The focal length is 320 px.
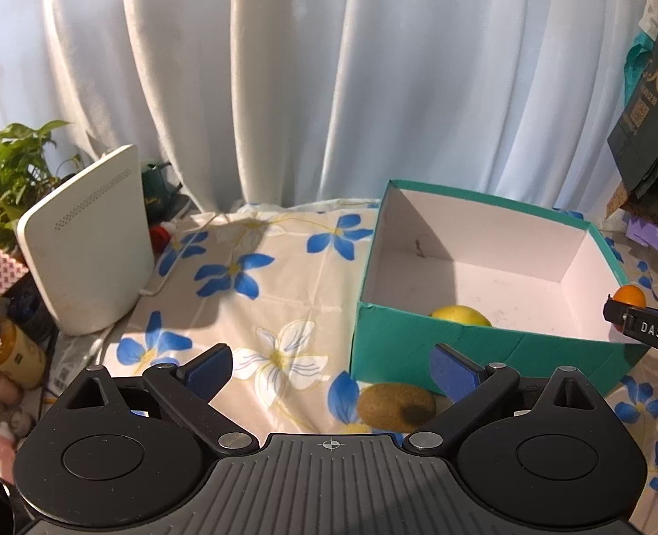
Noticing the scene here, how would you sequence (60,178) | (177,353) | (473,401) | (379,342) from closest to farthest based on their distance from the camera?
(473,401) → (379,342) → (177,353) → (60,178)

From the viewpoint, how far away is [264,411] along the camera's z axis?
0.860 feet

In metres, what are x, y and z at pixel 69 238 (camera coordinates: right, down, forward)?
(-0.266, -0.030, 0.253)

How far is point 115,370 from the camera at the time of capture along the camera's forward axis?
0.930 feet

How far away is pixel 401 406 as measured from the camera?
0.233m

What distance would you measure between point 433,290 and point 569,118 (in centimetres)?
42.9

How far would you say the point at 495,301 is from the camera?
359 millimetres

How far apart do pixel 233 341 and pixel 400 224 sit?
0.797 feet

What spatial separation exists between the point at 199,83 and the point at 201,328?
34.6cm

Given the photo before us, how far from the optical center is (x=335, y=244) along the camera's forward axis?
1.444 feet

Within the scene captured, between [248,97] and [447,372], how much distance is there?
1.360 feet

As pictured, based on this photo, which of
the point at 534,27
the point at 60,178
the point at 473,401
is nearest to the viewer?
the point at 473,401

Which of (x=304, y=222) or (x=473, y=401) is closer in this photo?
(x=473, y=401)

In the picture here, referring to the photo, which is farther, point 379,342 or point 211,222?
point 211,222

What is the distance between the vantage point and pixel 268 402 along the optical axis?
0.876 feet

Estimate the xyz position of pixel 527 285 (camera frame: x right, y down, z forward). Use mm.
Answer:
(268, 24, 379)

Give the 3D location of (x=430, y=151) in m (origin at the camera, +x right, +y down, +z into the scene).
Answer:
(0.170, -0.195, 0.504)

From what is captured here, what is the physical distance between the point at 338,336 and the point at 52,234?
0.313 metres

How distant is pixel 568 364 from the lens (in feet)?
0.669

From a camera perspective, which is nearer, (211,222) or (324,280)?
(324,280)

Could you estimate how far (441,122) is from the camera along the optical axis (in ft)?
1.534

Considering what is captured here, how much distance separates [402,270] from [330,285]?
3.70 inches

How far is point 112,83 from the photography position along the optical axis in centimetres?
38.9
